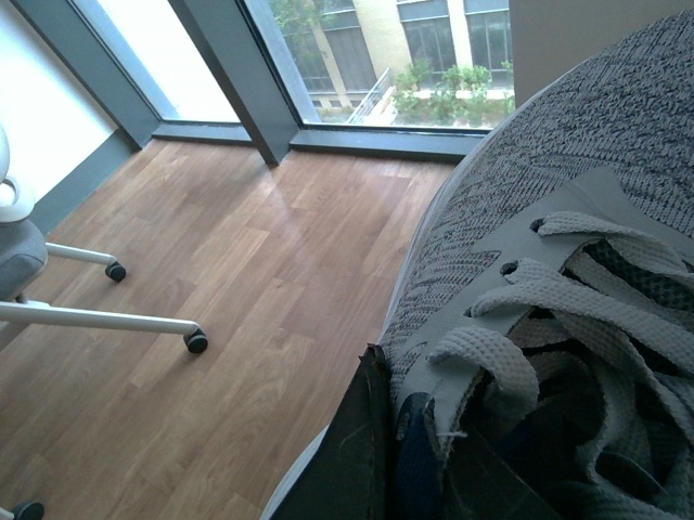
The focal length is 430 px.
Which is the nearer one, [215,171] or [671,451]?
[671,451]

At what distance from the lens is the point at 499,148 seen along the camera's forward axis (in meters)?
0.126

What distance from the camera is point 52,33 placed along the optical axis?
147.1 cm

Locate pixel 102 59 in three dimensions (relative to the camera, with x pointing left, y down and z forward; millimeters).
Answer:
(918, -781, 1613)

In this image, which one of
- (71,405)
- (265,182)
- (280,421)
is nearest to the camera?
(280,421)

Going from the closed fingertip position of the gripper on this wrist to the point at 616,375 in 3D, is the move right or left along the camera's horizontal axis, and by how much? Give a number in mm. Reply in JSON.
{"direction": "right", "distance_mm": 48}

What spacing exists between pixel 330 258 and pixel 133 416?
1.853ft

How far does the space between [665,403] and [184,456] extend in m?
0.915

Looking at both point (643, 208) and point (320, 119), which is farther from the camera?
point (320, 119)

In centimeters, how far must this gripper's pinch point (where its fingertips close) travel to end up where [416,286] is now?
1.8

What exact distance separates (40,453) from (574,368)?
1.228 meters

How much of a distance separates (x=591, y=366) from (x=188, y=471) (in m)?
0.891

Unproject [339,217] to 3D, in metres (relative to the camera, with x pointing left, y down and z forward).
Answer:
(0.017, -0.129, 1.135)

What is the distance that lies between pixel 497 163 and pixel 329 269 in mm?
910

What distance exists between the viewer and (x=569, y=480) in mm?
87

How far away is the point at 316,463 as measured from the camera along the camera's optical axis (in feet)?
0.208

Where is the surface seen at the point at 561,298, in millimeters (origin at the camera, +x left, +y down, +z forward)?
(-40, 6, 80)

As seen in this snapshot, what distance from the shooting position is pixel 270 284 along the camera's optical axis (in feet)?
3.486

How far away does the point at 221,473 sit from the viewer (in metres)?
0.792

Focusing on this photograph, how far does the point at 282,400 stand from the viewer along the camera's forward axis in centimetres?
84.5

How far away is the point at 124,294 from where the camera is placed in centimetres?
124.5

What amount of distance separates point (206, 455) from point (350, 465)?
87.6cm

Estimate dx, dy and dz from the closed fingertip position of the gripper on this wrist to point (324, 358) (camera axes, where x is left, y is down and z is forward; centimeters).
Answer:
(5.3, 16.3, 77.2)

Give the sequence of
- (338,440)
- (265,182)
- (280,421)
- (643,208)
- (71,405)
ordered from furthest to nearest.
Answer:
(265,182)
(71,405)
(280,421)
(643,208)
(338,440)

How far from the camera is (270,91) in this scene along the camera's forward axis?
126.0cm

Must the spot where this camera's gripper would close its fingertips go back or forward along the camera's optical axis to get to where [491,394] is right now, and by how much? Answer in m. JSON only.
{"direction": "back", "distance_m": 0.024}

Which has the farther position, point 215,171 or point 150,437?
point 215,171
